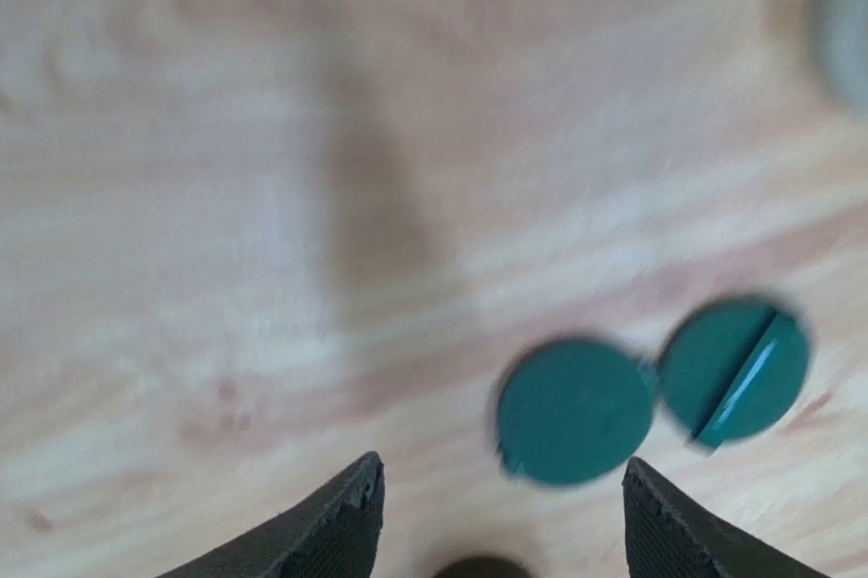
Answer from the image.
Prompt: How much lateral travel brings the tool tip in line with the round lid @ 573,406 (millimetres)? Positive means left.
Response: -22

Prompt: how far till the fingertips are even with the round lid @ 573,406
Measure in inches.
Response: 2.2

